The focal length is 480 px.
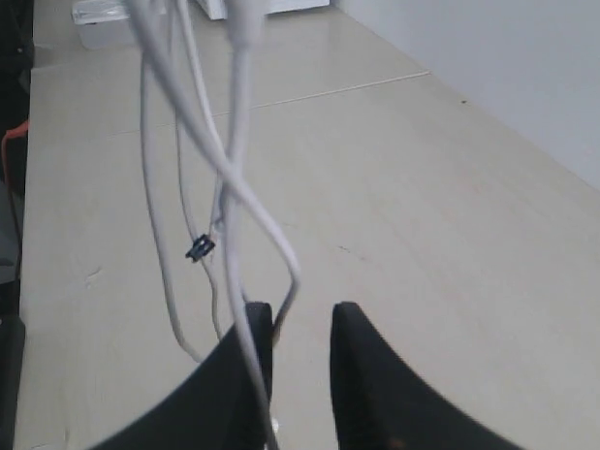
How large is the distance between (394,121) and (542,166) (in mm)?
223

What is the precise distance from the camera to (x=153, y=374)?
0.446m

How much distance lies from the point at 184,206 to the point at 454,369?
0.361m

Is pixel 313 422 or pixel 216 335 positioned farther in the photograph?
pixel 216 335

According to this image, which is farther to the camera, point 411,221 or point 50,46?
point 50,46

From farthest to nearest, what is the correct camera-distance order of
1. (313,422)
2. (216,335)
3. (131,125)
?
(131,125) > (216,335) > (313,422)

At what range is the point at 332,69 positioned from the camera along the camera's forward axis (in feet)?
2.945

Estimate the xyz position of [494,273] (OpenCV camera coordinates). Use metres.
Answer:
(0.214, 0.053, 0.530)

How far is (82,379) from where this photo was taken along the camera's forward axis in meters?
0.443

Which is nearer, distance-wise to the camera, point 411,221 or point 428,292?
point 428,292

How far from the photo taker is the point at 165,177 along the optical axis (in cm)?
65.8

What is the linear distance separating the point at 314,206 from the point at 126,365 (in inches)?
11.26

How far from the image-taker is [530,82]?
67.4 centimetres

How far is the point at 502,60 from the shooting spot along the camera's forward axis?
2.333 ft

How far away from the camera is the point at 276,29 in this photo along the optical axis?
1.043 meters

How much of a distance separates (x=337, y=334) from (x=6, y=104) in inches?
42.81

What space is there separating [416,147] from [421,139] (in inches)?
1.02

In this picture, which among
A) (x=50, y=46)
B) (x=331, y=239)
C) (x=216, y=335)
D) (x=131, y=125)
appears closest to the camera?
(x=216, y=335)

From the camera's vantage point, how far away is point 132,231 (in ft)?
1.911

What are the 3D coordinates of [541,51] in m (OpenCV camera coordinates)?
(0.325, -0.234, 0.642)

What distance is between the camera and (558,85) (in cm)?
63.2

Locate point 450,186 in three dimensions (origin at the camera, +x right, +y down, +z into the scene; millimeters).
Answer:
(201, -51, 640)

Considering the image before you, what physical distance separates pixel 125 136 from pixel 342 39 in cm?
51.3
